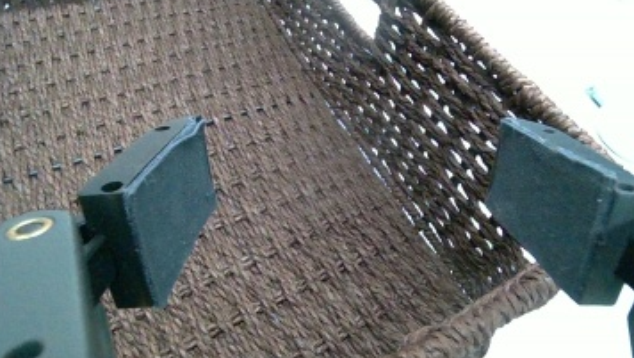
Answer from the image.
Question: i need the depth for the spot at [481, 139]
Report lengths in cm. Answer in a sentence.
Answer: The spot at [481, 139] lies at roughly 16.8cm from the camera.

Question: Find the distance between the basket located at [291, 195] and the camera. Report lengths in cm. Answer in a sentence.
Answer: The basket located at [291, 195] has a depth from the camera of 24.1cm.

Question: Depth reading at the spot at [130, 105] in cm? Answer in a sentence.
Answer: The estimated depth of the spot at [130, 105] from the camera is 26.9cm.

